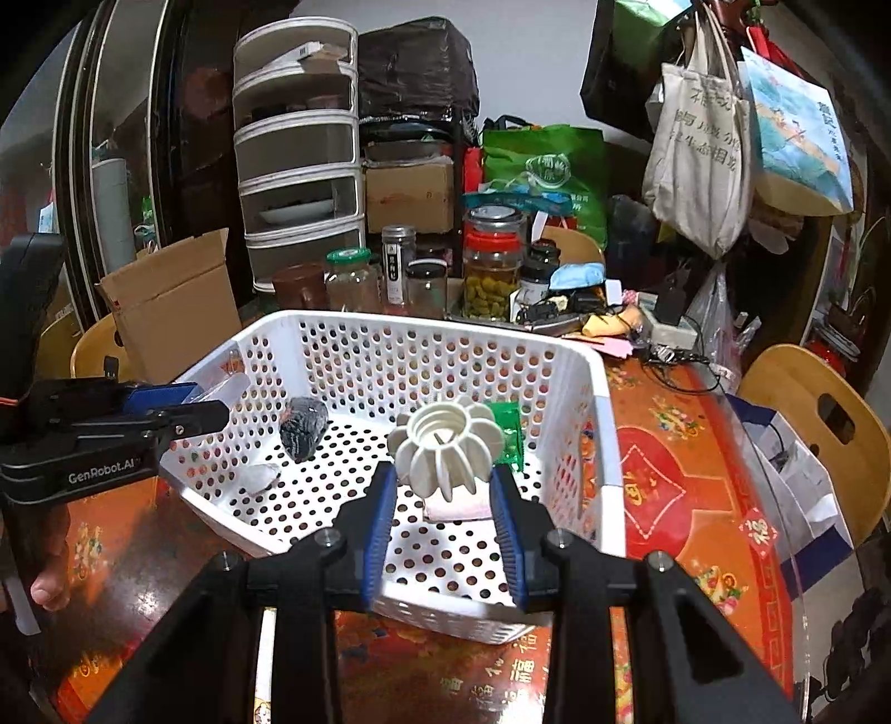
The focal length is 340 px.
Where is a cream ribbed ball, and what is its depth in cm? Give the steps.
Position in the image: (449, 451)
Endpoints: (396, 468), (502, 431)
Size in the image = √((502 − 396)² + (468 − 431)²) = 112 px
Actual size ≈ 4.1 cm
Depth = focal length × actual size / size in the image = 340 × 4.1 / 112 = 12.4 cm
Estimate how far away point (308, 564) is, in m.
0.06
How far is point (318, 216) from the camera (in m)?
0.55
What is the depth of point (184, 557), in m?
0.21
